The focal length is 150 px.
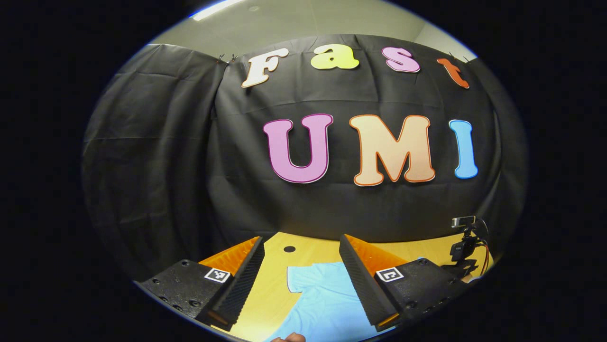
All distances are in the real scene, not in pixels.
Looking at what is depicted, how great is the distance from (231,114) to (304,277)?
88.2cm

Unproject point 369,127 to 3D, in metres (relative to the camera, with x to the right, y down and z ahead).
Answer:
(0.240, -0.186, 0.486)

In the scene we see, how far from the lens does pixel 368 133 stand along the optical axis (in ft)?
1.61

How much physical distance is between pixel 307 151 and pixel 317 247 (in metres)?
0.46

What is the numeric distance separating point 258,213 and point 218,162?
37.6cm

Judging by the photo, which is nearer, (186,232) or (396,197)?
(396,197)

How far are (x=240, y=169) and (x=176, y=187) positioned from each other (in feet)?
1.21

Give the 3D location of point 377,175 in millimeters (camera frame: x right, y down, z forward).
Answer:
(272, 10, 500)

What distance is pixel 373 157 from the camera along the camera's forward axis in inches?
19.48

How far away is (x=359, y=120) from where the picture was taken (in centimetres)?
49.5

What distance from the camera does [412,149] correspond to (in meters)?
0.43

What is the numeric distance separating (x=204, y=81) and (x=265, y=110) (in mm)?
526

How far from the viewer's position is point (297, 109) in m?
0.57

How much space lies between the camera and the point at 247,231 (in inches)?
28.71

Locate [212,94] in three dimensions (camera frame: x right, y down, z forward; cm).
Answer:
(-55.2, -54.6, 68.3)

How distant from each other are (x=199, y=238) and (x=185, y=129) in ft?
2.26

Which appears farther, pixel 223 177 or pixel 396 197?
pixel 223 177

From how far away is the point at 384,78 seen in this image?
0.45m

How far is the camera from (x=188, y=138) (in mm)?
600

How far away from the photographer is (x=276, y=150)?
609mm

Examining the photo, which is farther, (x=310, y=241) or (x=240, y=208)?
(x=240, y=208)
